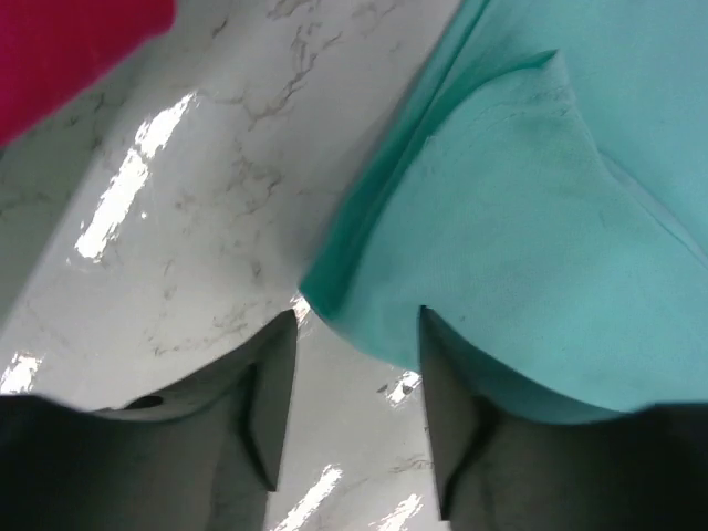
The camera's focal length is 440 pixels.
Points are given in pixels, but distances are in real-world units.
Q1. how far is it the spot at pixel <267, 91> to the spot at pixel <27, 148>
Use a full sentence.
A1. The spot at pixel <267, 91> and the spot at pixel <27, 148> sit about 2.9 inches from each other.

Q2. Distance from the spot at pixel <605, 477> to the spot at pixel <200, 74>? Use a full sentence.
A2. A string stretched from the spot at pixel <200, 74> to the spot at pixel <605, 477> would measure 5.5 inches.

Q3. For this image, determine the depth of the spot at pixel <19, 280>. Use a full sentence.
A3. Relative to the camera, the spot at pixel <19, 280> sits at a depth of 5.6 inches.

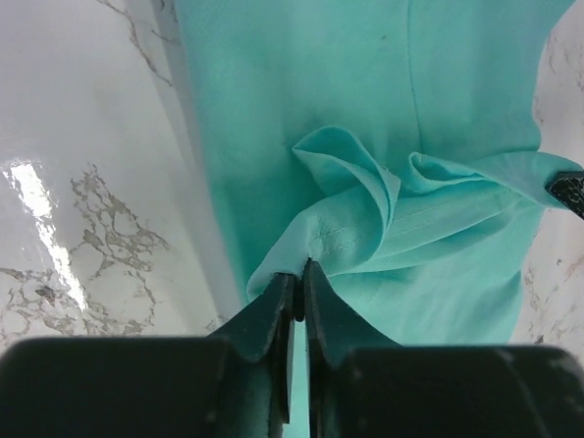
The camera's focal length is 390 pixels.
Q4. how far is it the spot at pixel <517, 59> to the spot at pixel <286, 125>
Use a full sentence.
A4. The spot at pixel <517, 59> and the spot at pixel <286, 125> sit about 5.9 inches from each other.

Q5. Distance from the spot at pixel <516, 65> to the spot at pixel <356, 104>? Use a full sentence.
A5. A string stretched from the spot at pixel <356, 104> to the spot at pixel <516, 65> would measure 4.3 inches.

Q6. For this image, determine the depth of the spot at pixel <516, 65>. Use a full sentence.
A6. Relative to the camera, the spot at pixel <516, 65> sits at a depth of 8.6 inches.

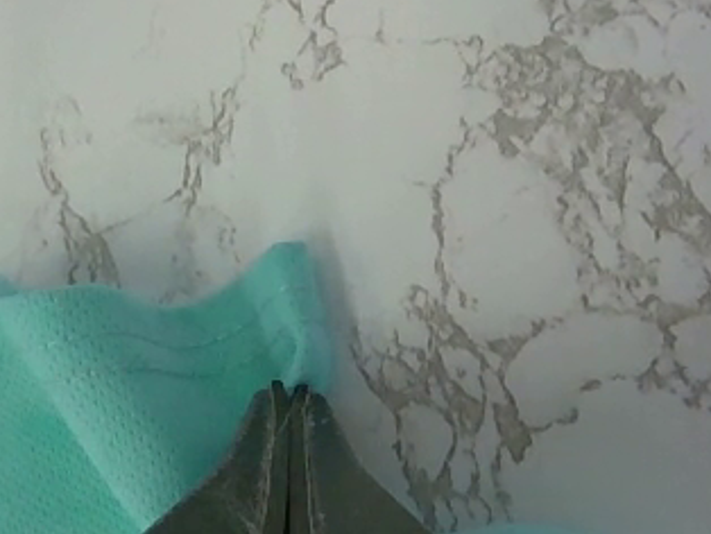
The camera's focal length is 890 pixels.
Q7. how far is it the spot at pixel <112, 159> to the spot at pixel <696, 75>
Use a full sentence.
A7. The spot at pixel <112, 159> and the spot at pixel <696, 75> sit about 4.4 inches from each other.

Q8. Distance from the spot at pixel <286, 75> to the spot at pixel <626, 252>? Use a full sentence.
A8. A string stretched from the spot at pixel <626, 252> to the spot at pixel <286, 75> would measure 2.8 inches.

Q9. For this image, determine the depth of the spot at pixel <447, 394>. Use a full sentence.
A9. Relative to the camera, the spot at pixel <447, 394> sits at a depth of 5.7 inches.

